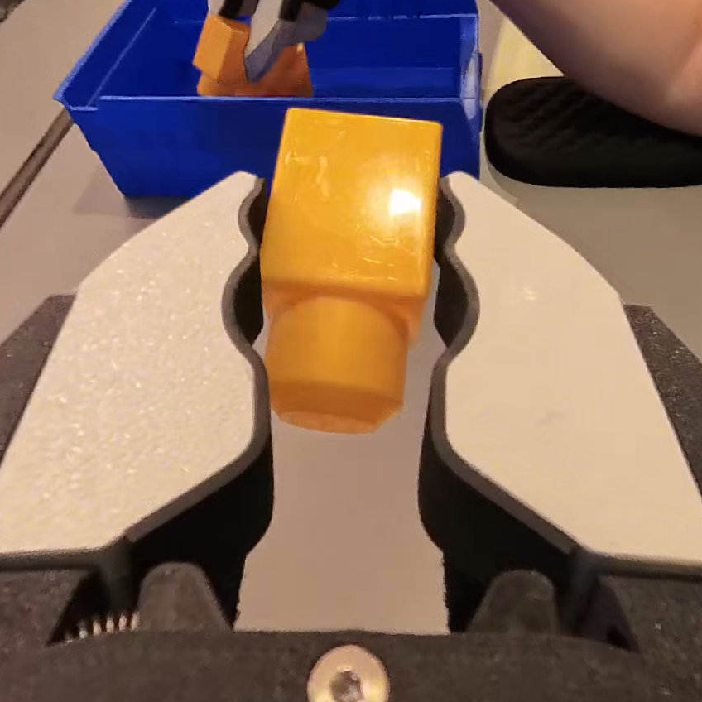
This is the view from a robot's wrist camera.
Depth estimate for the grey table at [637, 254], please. 0.441 meters.
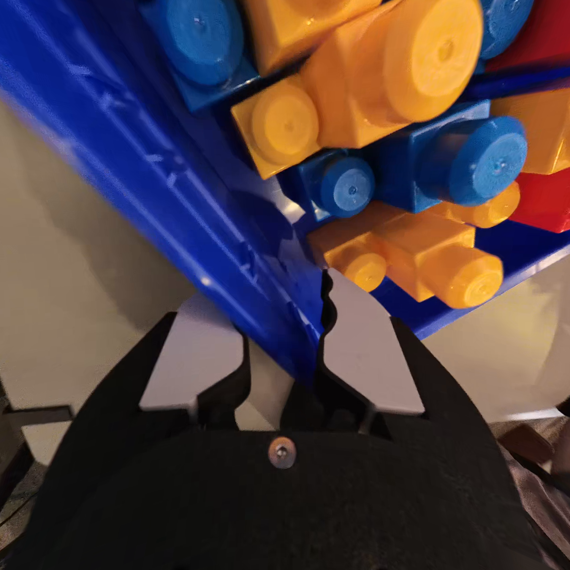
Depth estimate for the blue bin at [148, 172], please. 0.068 meters.
